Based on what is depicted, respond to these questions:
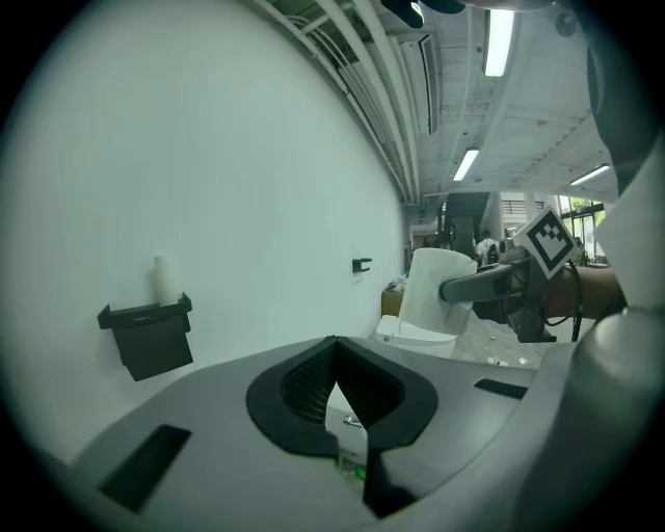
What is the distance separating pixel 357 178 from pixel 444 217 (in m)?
4.989

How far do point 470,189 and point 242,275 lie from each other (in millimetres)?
5675

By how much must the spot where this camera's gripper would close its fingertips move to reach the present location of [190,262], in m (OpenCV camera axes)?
(-0.354, -0.058, 0.195)

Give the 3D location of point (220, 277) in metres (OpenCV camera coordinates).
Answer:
(-0.307, 0.038, 0.376)

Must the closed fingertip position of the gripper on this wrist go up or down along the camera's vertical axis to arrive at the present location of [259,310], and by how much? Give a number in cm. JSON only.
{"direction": "down", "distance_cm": 10.0}

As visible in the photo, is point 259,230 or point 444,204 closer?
point 259,230

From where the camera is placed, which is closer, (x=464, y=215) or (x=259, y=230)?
(x=259, y=230)

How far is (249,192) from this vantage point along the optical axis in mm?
445

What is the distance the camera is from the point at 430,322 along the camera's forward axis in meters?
0.190

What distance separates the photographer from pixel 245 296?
1.452 ft

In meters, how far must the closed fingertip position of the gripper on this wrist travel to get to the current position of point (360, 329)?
1.310

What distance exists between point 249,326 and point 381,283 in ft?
5.742

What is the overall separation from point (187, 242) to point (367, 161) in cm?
183.9

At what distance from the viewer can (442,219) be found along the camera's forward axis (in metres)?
4.695

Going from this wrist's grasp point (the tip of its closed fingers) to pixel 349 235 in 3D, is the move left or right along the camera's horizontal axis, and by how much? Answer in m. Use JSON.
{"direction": "right", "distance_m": 0.113}

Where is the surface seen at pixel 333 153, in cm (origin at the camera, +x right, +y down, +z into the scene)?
(0.1, -73.8, 91.3)

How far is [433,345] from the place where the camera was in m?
1.098

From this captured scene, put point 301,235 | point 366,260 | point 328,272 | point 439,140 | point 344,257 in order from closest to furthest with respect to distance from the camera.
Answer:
point 301,235
point 328,272
point 344,257
point 366,260
point 439,140

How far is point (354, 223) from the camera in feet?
3.931

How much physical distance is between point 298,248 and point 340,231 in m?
0.413

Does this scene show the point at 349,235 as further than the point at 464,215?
No

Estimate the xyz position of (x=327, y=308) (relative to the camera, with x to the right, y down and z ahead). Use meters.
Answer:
(-0.028, 0.246, 0.857)

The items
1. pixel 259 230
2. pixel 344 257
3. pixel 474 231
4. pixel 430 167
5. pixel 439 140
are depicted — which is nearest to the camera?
pixel 259 230

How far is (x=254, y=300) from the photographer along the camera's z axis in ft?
1.535

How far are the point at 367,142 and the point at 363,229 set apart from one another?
4.055 ft

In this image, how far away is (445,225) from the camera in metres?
4.711

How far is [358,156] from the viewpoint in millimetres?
1340
